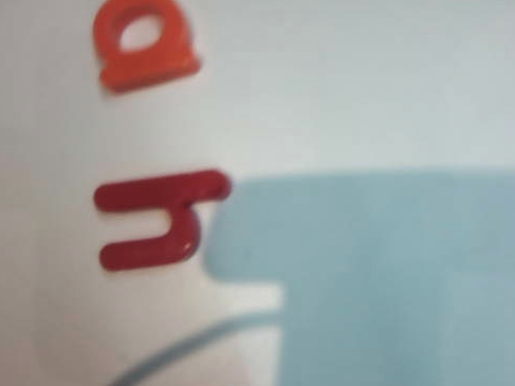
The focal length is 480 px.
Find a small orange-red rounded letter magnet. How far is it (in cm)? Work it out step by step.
Location: (169, 58)
Edge pixels: (97, 48), (186, 26)
Apparent size = sqrt((186 - 97)^2 + (48 - 26)^2) = 92 px
Real size ≈ 2.2 cm
Depth = focal length * real size / apparent size = 480 * 2.2 / 92 = 11.5 cm
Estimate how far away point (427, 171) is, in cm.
10.6
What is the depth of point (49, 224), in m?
0.119
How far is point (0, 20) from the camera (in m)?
0.121
